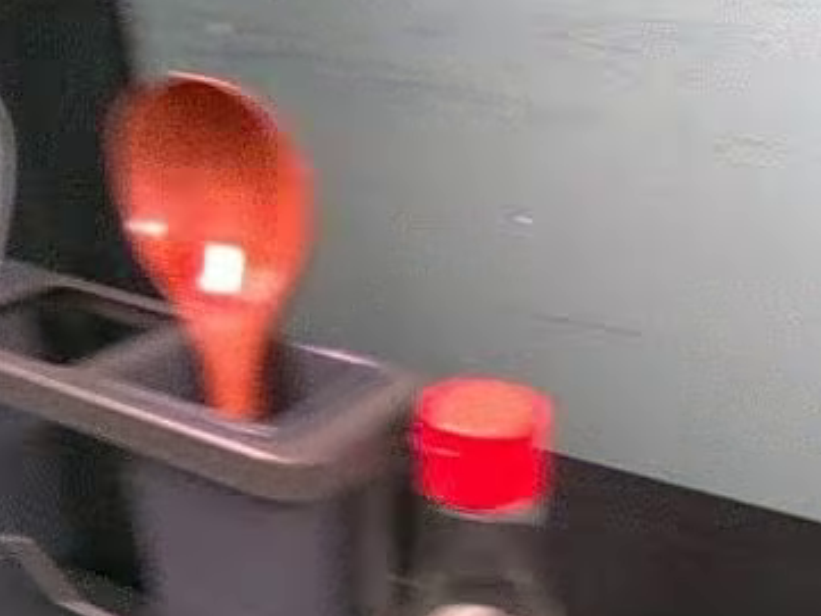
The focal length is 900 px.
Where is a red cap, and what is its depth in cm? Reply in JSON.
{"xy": [478, 430], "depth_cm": 21.0}
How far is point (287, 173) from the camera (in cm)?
25.6
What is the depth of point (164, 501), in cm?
25.3
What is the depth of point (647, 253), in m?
0.770
